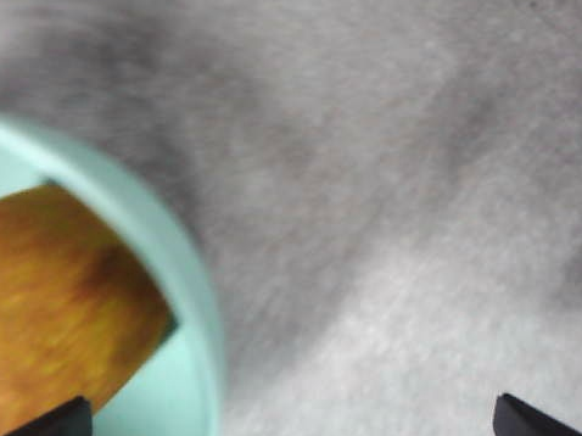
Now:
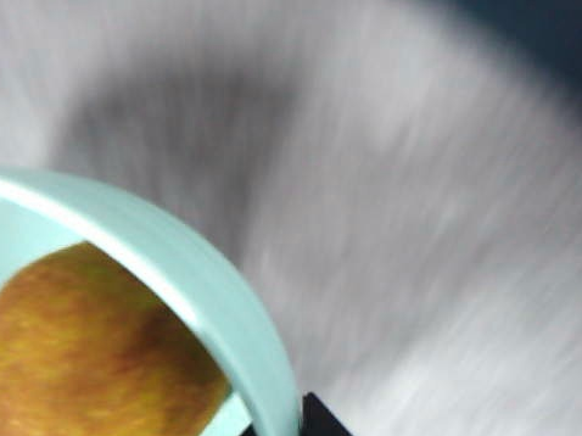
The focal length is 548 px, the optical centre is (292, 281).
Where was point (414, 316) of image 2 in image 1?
[413, 193]
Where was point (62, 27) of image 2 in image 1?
out of view
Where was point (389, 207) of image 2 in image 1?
[379, 61]
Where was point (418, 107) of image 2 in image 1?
out of view
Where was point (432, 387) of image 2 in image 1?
[437, 278]
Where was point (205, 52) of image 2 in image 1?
out of view
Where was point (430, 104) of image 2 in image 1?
out of view
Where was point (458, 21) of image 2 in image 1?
out of view
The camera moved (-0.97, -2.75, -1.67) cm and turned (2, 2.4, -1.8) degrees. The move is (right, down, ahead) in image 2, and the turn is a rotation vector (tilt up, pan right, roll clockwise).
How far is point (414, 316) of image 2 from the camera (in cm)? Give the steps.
Match in image 1: (413, 193)
Lens distortion: small
With the camera's turn undone = (413, 193) rotated by (-2, -2.4, 1.8) degrees = (391, 217)
Disparity in y = 217 - 316 = -99 px
Pixels from centre = 217 - 281 = -64 px
Depth = (focal length × move down - pixels from centre × move ahead) / disparity = (548 × (-2.75) - (-64) × (-1.67)) / (-99) = (-1507 - 106.88) / (-99) = -1613.88 / (-99) = 16.3 cm
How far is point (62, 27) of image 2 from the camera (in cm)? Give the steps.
Match in image 1: out of view, so can't triangulate
Estimated depth ≈ 14.4 cm
